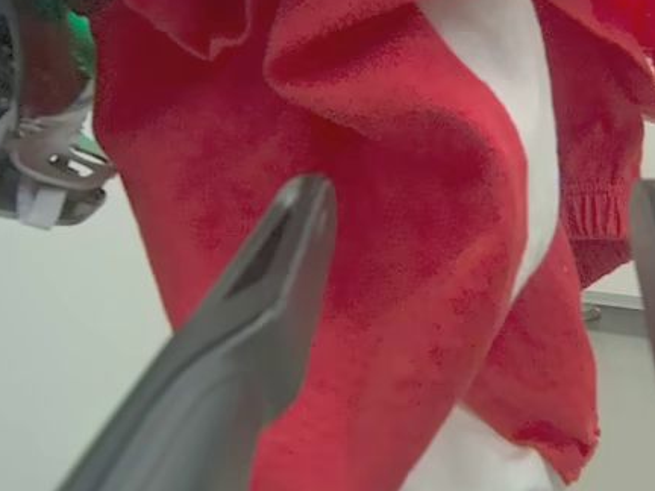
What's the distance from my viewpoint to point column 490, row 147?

Around 11.6 centimetres

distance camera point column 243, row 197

Around 15.2 centimetres

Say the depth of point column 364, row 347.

Around 13.8 centimetres

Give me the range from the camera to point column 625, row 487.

Around 80.5 centimetres

